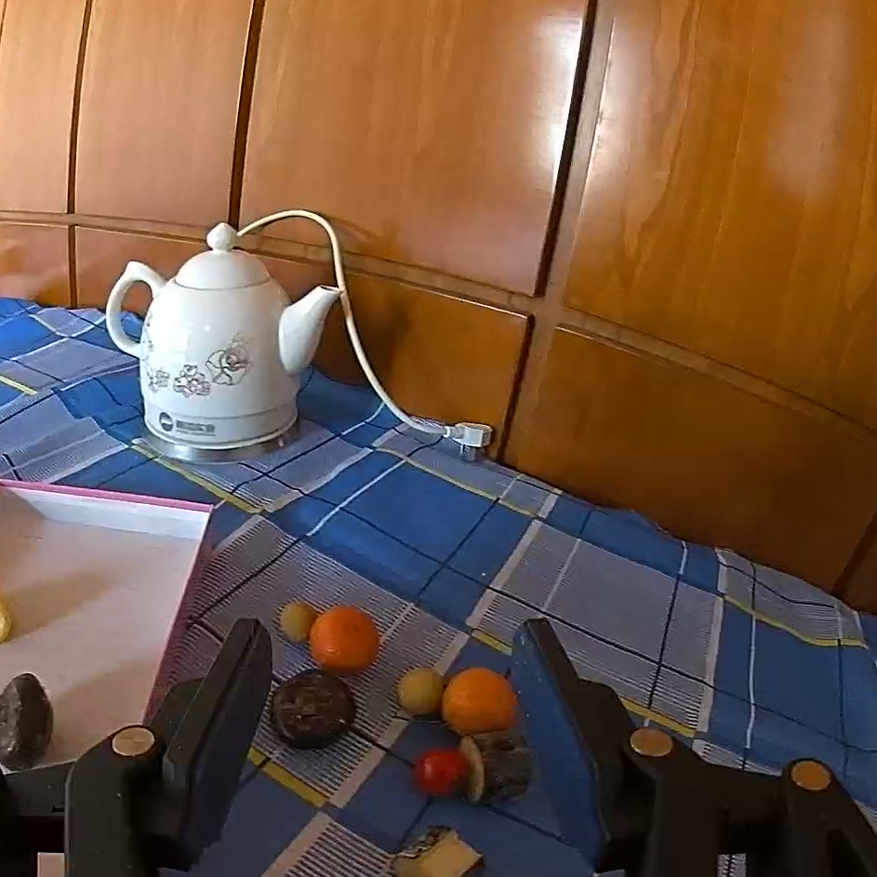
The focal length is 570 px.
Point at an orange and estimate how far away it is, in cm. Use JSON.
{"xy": [343, 635], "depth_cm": 30.4}
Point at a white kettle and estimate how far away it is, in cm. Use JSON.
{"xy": [224, 346], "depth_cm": 44.1}
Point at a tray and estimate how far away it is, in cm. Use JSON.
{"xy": [95, 573], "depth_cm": 34.3}
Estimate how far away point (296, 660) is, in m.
0.319
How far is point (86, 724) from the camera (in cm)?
24.8
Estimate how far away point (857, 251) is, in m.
0.326
